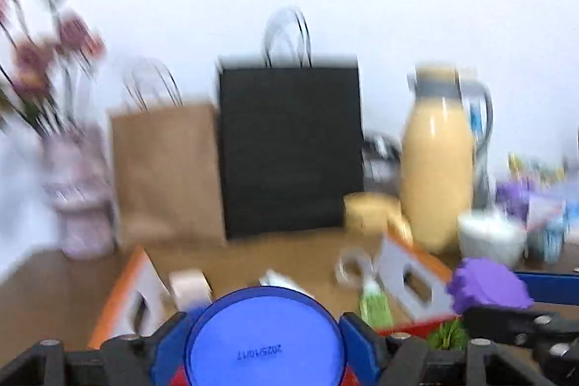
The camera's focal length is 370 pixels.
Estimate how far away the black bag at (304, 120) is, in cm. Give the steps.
True size ≈ 25.9 cm
Edges: (216, 127), (361, 117)
Size in pixels = √((361 − 216)² + (127 − 117)²) = 145 px
Distance = focal length × true size / size in pixels = 370 × 25.9 / 145 = 66.1 cm
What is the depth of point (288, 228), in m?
0.67
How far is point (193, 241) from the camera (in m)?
0.67
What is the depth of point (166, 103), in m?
0.64
